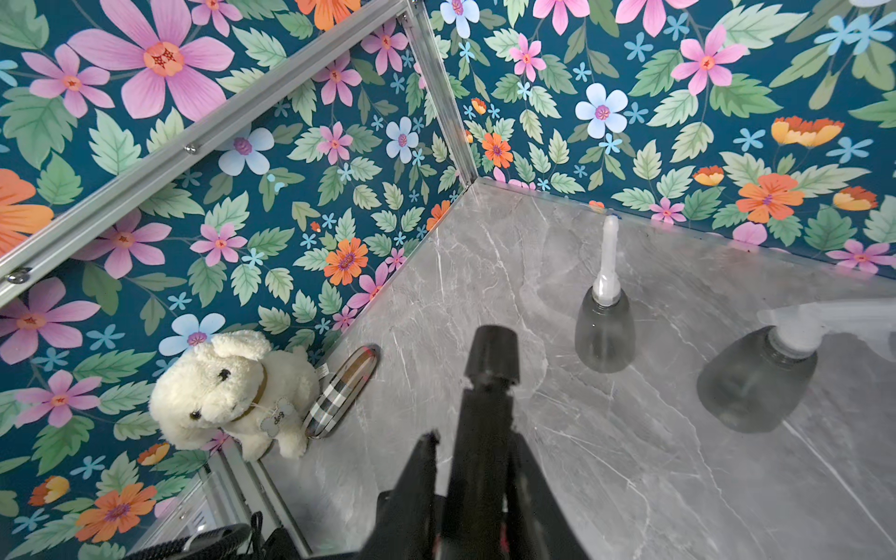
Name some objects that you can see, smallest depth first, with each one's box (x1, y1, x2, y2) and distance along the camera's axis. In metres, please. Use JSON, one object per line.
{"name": "gray squeeze bottle", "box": [697, 299, 896, 433], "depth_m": 0.324}
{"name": "gray squeeze bottle", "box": [575, 216, 636, 373], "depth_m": 0.403}
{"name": "white plush dog", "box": [149, 330, 320, 461], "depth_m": 0.442}
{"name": "plaid fabric case", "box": [303, 347, 378, 438], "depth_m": 0.540}

